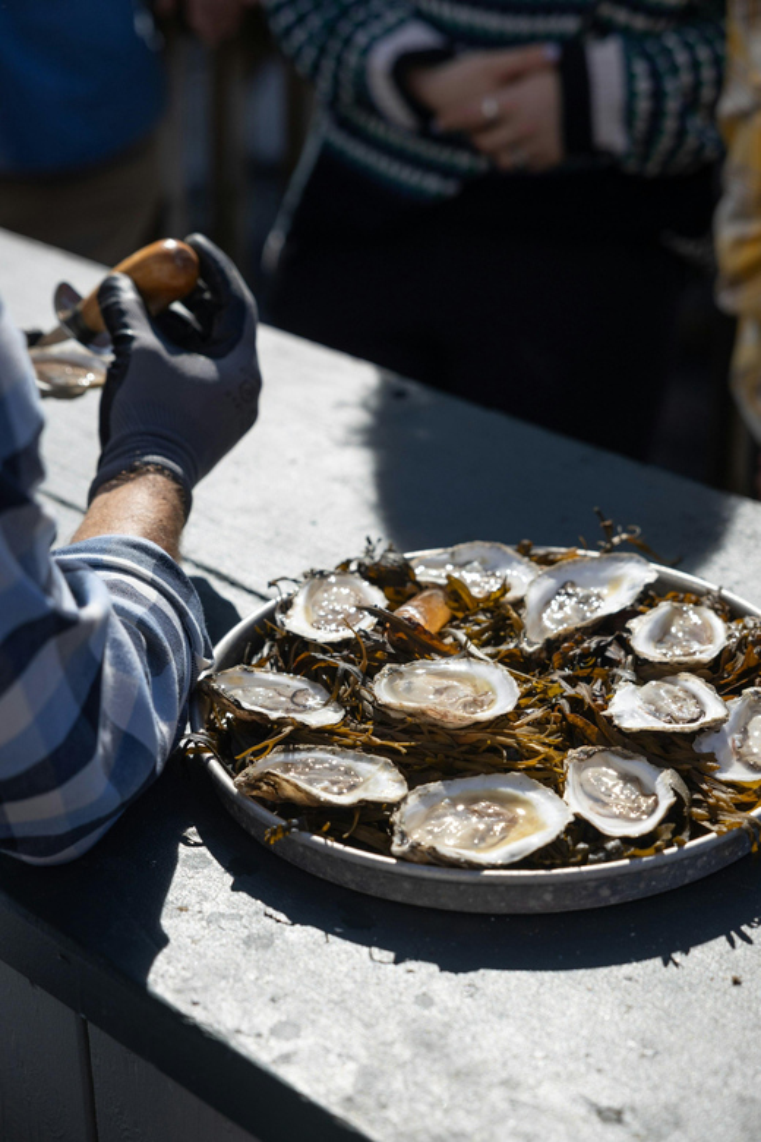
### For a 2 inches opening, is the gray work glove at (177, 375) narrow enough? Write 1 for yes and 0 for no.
0

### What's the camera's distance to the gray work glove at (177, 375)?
The z-distance from the camera to the gray work glove at (177, 375) is 42.9 inches.

